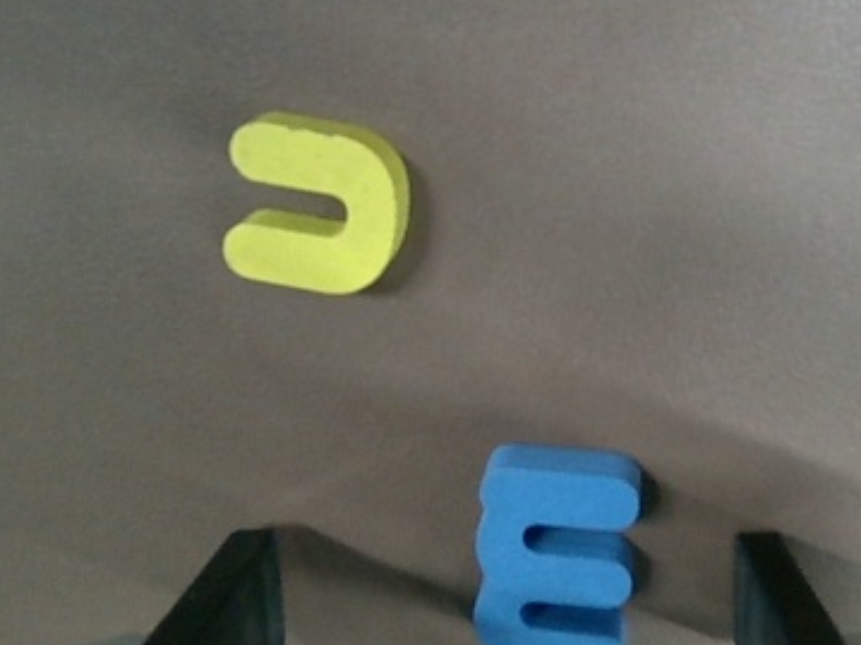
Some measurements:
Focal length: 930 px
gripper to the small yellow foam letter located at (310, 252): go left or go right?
left
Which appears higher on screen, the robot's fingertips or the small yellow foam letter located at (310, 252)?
the small yellow foam letter located at (310, 252)
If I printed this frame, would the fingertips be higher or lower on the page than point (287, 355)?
lower
